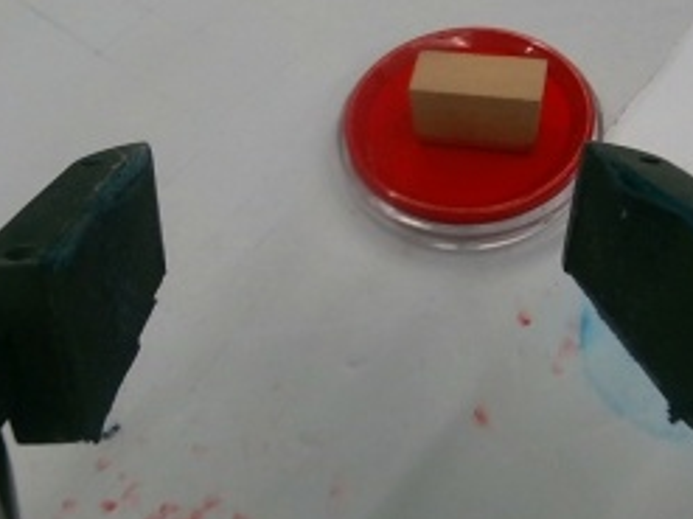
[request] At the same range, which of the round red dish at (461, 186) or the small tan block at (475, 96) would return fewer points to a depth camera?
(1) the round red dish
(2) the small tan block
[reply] 2
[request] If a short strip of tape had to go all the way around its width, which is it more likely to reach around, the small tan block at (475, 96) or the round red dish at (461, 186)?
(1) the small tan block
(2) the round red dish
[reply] 1
